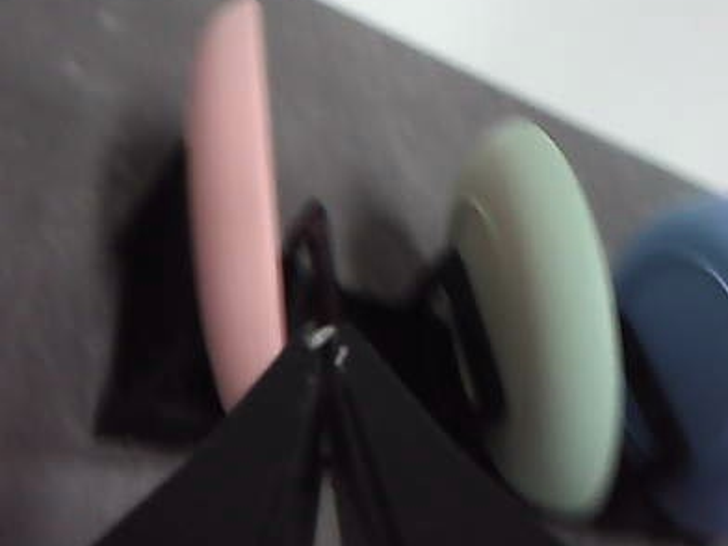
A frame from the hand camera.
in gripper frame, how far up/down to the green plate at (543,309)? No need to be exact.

11 cm down.

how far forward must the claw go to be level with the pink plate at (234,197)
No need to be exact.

Around 15 cm.

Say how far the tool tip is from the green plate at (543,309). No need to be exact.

Around 25 cm.

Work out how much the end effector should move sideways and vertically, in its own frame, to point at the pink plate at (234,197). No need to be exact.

3 cm to the left; 4 cm down.

